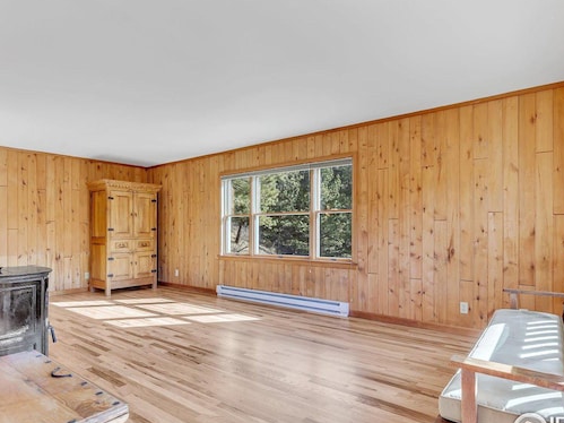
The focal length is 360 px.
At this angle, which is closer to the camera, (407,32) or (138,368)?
(407,32)

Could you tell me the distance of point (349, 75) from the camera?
2.99 metres

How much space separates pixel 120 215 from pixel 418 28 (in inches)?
219

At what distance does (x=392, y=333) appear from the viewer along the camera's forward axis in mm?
3732

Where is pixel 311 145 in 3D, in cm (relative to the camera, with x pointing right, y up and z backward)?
(41, 90, -491)

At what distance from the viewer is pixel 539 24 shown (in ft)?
7.42

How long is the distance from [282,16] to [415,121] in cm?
236

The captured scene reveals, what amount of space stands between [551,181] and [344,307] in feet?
8.34

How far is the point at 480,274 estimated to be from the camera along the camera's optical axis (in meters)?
3.55

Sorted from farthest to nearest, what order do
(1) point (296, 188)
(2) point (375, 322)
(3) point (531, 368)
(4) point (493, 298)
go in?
(1) point (296, 188)
(2) point (375, 322)
(4) point (493, 298)
(3) point (531, 368)

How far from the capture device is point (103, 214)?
20.4ft

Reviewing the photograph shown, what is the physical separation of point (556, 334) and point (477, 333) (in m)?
1.51

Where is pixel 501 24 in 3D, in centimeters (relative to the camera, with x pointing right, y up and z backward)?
(139, 118, -225)

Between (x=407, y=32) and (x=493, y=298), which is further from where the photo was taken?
(x=493, y=298)

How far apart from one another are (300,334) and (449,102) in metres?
2.85

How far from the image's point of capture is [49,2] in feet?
6.82

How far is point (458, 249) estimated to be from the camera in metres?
3.69

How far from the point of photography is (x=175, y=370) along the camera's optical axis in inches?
111

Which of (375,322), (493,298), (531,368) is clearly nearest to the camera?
(531,368)

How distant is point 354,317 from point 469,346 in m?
1.41

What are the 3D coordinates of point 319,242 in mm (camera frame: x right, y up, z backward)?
(512, -425, -4880)

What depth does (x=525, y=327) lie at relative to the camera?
2.28 metres

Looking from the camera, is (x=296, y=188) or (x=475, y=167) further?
(x=296, y=188)
